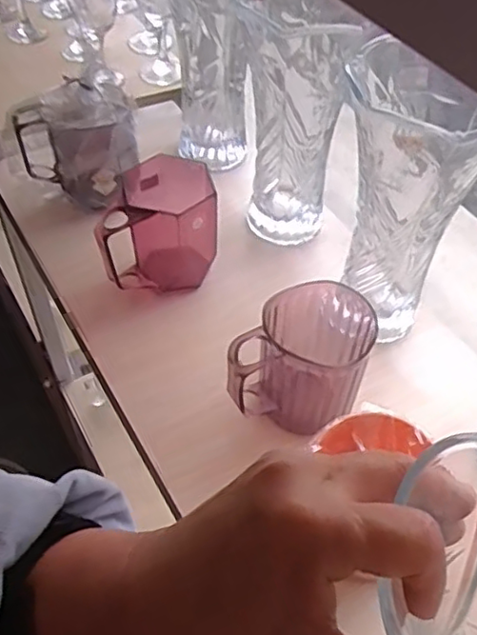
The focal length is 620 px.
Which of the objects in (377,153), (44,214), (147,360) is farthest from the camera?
(44,214)

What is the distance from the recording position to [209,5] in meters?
0.596

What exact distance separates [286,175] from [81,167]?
23.2 cm

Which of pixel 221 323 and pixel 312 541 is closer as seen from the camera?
pixel 312 541

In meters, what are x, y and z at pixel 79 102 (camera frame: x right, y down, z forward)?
(-0.148, -0.202, 0.606)

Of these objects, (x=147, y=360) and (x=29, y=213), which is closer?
(x=147, y=360)

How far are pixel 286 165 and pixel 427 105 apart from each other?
5.77 inches

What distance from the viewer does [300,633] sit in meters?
0.194

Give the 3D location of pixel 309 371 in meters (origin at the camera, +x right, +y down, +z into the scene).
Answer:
(0.051, 0.038, 0.435)

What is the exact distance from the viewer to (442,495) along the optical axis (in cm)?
23.4

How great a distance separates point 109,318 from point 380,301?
0.806ft

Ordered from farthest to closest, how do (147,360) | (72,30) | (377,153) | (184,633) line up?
(72,30) → (147,360) → (377,153) → (184,633)

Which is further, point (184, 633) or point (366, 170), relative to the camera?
point (366, 170)

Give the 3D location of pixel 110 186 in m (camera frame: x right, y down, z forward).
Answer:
(-0.126, -0.131, 0.637)

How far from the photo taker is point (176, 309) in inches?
22.98

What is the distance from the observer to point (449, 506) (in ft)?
0.793

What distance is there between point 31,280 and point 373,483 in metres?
0.959

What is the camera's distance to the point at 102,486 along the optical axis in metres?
0.293

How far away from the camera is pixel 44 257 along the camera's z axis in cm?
63.9

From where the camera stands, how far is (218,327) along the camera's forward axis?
0.568m

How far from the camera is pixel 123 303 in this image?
0.584 metres

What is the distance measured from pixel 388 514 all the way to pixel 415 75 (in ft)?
1.252

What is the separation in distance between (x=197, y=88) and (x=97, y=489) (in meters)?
0.535
